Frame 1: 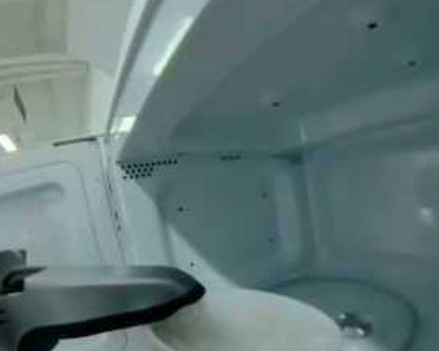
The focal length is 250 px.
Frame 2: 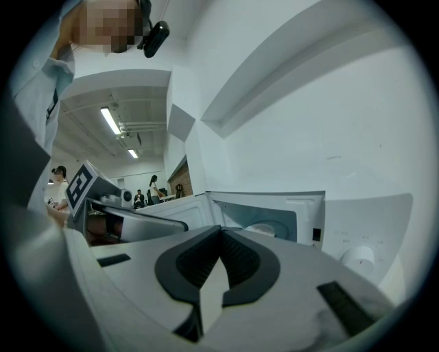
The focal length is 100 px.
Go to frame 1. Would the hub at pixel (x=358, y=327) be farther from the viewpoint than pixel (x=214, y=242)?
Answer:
nope
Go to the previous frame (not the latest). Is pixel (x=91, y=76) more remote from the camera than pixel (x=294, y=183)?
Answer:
yep
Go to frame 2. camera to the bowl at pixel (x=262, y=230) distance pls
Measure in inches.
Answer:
11.5 inches
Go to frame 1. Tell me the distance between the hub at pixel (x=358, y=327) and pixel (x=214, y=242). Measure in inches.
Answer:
7.1 inches
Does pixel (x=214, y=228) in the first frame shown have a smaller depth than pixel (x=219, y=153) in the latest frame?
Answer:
yep
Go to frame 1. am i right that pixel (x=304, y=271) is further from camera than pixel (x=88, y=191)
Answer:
yep
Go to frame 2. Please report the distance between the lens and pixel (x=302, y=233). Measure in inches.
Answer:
4.7 inches
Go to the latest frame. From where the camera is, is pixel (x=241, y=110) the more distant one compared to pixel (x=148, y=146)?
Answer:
nope
